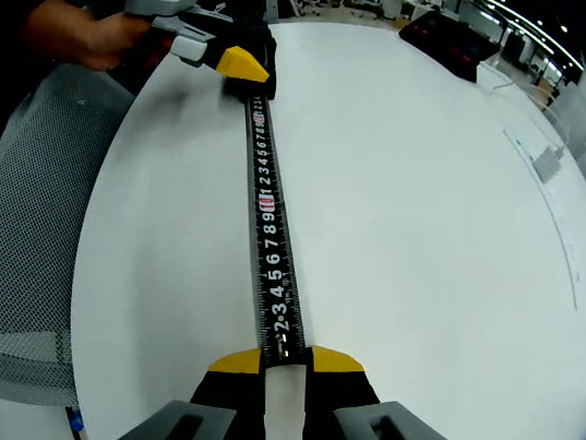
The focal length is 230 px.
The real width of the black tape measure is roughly 0.020 m.
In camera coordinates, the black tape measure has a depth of 0.107 m.
